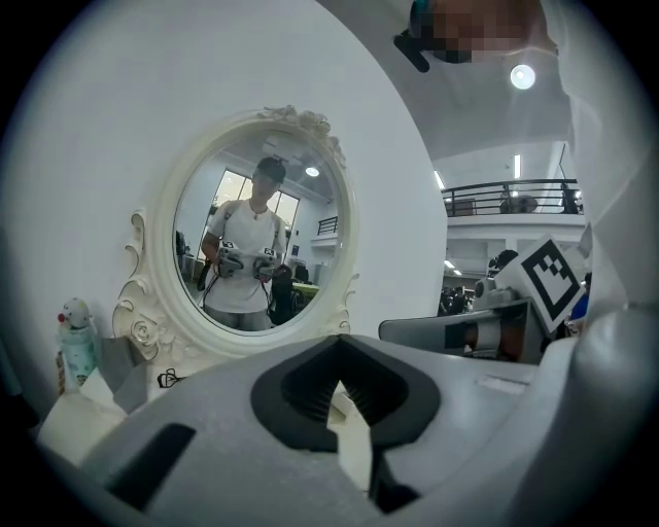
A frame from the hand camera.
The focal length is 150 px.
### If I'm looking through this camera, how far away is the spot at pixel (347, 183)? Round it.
Approximately 48 centimetres

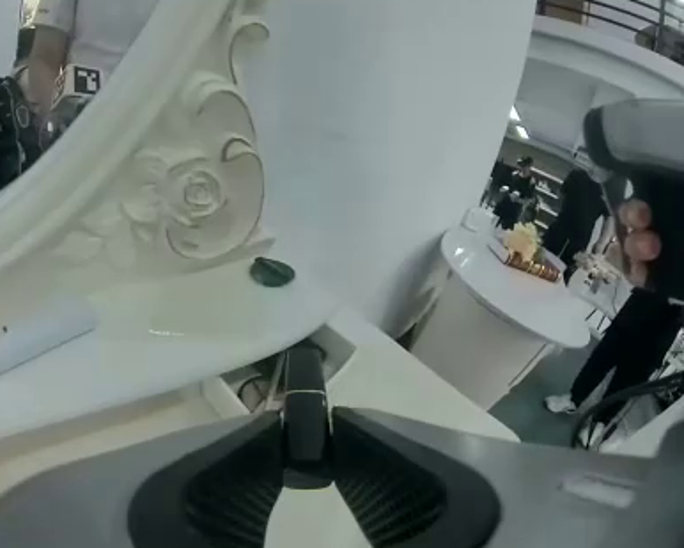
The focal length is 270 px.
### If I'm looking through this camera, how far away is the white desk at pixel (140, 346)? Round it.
Approximately 17 centimetres

